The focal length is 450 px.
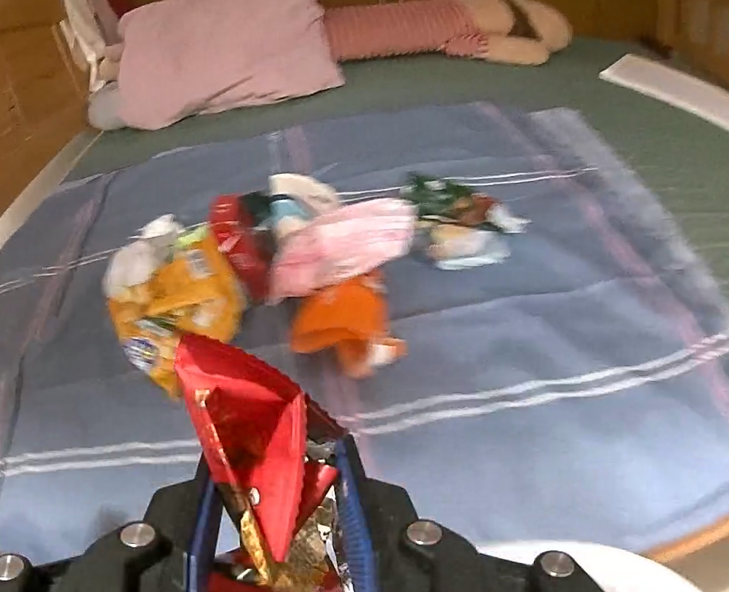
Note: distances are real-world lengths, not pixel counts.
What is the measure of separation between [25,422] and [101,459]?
11.4 cm

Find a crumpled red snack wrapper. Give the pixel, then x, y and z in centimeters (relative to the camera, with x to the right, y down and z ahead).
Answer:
[250,440], at (-2.6, 3.4, 9.8)

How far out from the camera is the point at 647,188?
0.527 m

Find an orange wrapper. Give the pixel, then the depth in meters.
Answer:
(341, 324), 0.330 meters

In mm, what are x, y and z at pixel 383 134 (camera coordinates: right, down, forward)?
(36, -248, 661)

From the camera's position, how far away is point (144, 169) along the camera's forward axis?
0.681 metres

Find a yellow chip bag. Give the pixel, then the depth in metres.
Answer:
(174, 302), 0.342 metres

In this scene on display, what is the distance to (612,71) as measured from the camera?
0.924 metres

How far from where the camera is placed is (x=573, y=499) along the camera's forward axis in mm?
260

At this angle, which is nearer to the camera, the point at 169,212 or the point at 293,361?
the point at 293,361

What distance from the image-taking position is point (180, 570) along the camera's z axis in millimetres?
61

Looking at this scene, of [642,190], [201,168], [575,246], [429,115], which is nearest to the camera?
[575,246]

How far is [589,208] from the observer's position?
0.490 metres

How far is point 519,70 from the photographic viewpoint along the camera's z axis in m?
0.906

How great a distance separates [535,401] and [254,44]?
2.935 ft

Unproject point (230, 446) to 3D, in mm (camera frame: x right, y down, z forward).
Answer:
(-30, 35, 96)

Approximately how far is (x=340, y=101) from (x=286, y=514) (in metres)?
0.828

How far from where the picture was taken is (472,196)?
436 mm

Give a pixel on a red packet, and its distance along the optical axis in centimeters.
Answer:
[236,236], 37.3 centimeters

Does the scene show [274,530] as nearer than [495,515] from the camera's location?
Yes

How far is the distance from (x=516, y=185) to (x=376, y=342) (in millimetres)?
323
